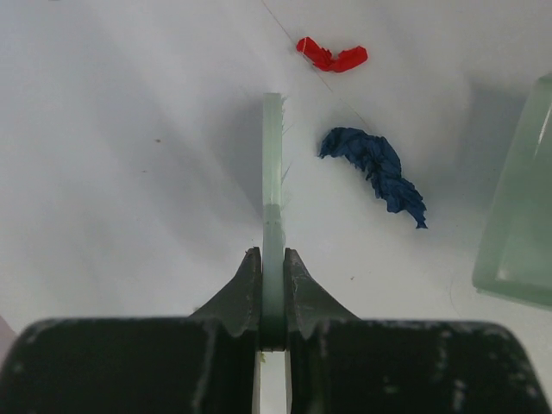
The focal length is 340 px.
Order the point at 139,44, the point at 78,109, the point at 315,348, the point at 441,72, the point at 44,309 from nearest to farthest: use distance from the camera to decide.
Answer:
1. the point at 315,348
2. the point at 441,72
3. the point at 139,44
4. the point at 78,109
5. the point at 44,309

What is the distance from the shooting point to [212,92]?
0.28 metres

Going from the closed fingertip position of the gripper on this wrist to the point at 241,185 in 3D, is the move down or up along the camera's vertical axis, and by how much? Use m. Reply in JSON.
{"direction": "up", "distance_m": 0.039}

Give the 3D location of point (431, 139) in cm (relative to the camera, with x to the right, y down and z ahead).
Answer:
(11.9, -5.5, 26.2)

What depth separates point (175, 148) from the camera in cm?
29.7

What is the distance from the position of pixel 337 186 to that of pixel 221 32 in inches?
6.14

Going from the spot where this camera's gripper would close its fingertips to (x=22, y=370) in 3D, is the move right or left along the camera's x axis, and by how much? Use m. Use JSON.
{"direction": "left", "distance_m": 0.022}

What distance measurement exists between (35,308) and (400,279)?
1.264 ft

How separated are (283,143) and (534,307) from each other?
251mm

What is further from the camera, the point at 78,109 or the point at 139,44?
the point at 78,109

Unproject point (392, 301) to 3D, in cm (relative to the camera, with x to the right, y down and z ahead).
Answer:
(10.0, 8.1, 29.8)

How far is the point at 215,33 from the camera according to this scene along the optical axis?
0.27m

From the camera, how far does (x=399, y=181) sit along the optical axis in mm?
260

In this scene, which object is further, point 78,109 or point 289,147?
point 78,109

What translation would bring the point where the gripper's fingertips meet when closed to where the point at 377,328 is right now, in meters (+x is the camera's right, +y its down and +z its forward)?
(0.012, -0.006, -0.115)

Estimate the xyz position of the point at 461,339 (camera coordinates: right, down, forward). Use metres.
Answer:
(0.018, 0.013, 0.033)

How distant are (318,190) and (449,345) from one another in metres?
0.26

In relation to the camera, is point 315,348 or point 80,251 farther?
point 80,251

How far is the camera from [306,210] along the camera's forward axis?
0.955ft

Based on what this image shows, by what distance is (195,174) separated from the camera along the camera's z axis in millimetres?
300

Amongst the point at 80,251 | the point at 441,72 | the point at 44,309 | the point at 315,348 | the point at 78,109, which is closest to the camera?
the point at 315,348

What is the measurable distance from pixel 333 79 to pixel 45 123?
26.7cm

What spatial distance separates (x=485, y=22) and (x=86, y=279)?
418 millimetres

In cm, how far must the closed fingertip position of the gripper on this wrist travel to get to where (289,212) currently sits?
14.6

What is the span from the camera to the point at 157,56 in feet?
0.92

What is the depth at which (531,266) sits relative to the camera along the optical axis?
27.1 centimetres

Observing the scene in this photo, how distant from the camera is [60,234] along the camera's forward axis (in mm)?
339
